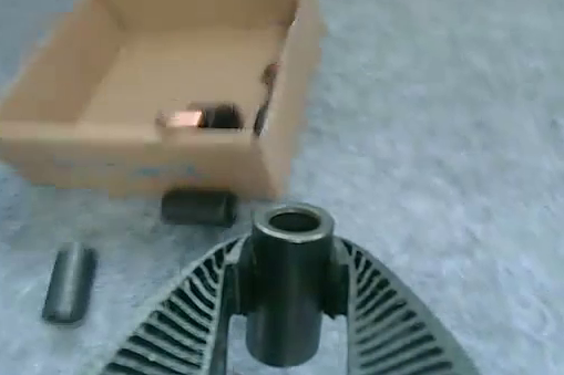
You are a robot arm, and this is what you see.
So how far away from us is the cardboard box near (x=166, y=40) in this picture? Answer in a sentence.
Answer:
That's 36.0cm.
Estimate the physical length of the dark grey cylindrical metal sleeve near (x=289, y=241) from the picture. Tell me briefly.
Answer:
Roughly 3.8cm.
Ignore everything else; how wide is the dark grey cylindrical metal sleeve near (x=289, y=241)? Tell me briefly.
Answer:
Best guess: 1.7cm.
